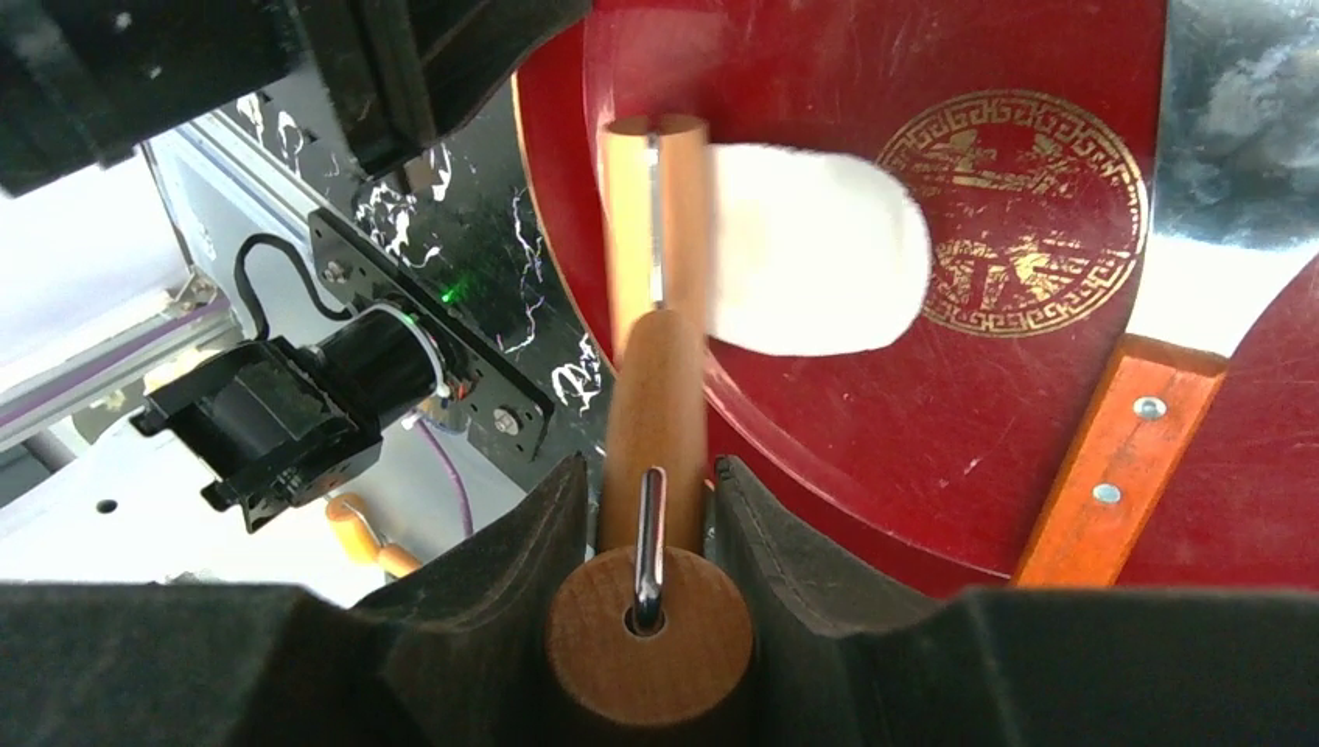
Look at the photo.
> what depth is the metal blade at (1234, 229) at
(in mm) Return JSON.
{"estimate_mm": 148}
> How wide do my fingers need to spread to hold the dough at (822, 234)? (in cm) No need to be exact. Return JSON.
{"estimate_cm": 7}
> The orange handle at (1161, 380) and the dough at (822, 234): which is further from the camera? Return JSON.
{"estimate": "dough"}
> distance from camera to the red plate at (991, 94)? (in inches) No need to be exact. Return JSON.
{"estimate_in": 6}
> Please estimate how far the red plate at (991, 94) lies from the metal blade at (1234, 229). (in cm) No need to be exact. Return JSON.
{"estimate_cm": 6}
